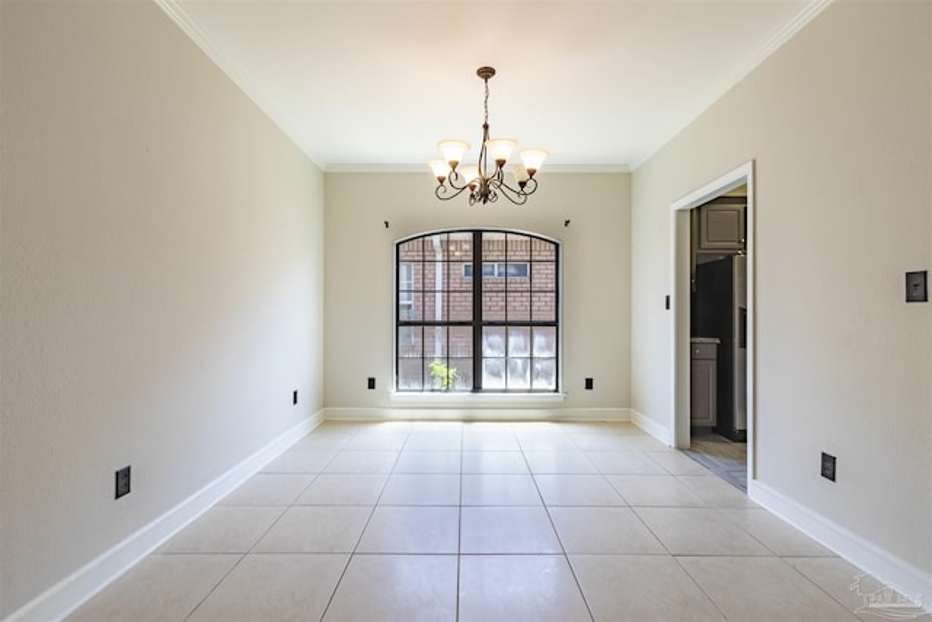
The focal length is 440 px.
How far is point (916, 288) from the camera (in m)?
1.64
